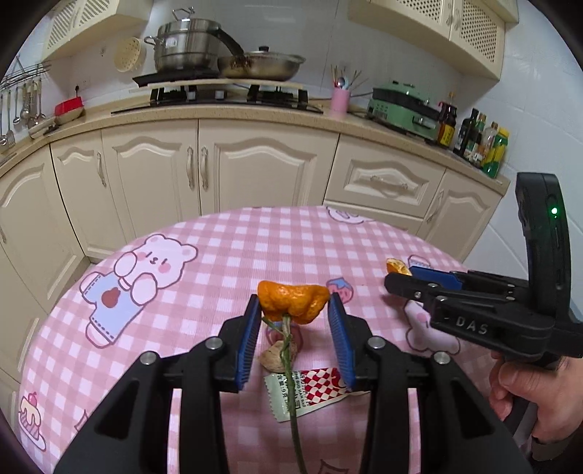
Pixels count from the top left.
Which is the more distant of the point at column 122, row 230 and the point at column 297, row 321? The point at column 122, row 230.
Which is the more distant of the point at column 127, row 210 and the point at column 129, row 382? The point at column 127, row 210.
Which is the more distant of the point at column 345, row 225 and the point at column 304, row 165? The point at column 304, row 165.
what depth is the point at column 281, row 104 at Around 626 mm.
